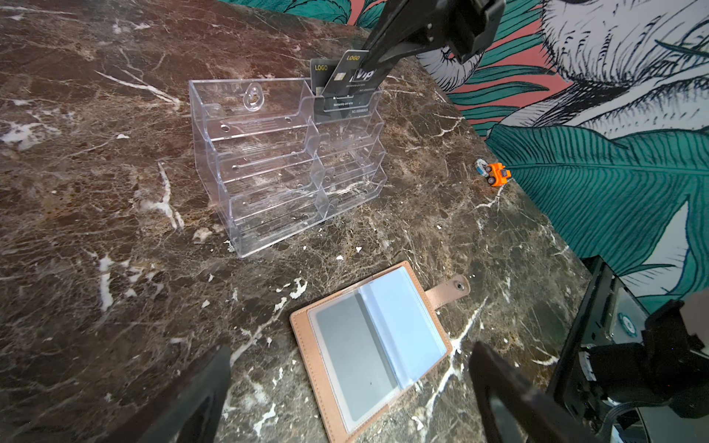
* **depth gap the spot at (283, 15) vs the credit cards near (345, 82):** 8.6 in
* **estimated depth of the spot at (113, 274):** 7.5 in
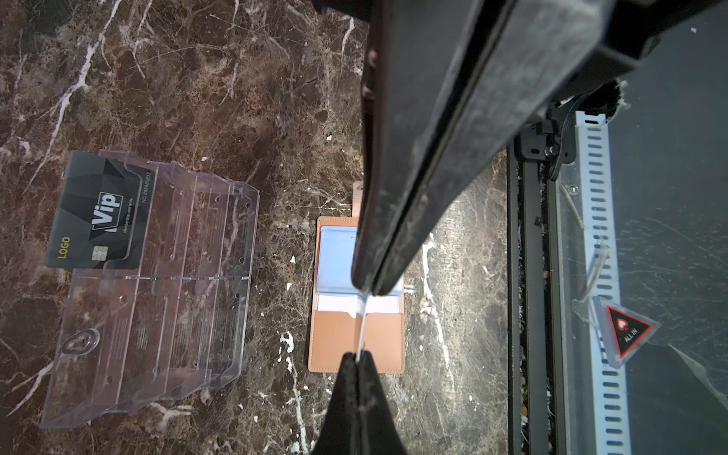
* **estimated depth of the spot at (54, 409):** 7.4 in
